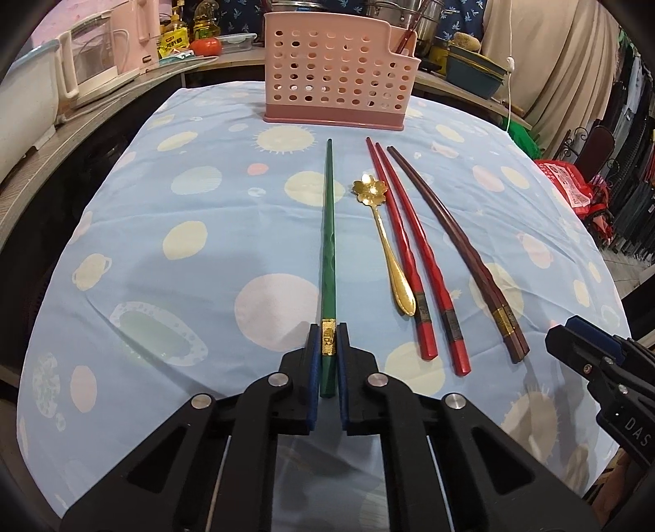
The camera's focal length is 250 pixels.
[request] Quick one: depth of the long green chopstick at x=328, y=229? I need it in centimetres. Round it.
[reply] 17 cm
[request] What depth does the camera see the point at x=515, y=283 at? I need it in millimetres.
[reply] 159 mm
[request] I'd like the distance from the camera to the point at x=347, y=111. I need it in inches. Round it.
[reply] 10 in
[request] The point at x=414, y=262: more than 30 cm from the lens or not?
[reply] Nope
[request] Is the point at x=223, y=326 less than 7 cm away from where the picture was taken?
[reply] Nope
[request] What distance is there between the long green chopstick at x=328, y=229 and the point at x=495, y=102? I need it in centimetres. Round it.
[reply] 97 cm
